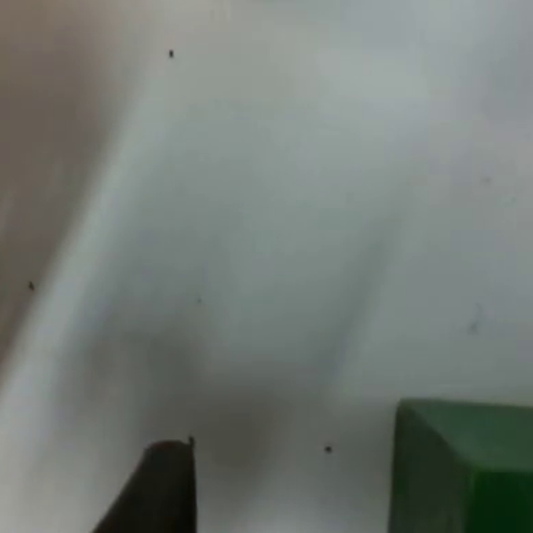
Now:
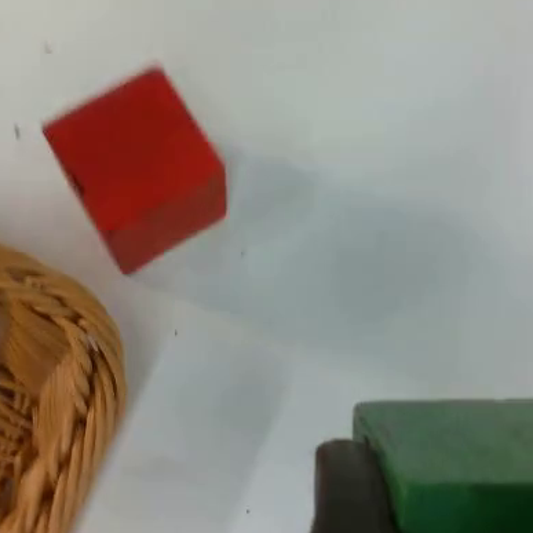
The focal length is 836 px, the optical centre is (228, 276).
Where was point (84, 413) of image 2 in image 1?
out of view
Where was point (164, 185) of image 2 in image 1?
out of view
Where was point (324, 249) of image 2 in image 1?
out of view
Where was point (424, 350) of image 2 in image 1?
out of view
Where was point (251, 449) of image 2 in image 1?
[329, 319]
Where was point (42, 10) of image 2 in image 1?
out of view
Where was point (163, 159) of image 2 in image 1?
out of view
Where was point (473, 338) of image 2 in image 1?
out of view
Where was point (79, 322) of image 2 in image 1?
out of view
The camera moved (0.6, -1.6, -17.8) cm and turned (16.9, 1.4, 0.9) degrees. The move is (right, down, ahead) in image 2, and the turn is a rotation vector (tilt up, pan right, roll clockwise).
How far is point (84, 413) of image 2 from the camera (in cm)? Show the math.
In image 1: out of view, so can't triangulate
Depth ~ 25.5 cm
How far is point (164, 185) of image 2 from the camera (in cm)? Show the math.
In image 1: out of view, so can't triangulate
Depth ~ 29.0 cm
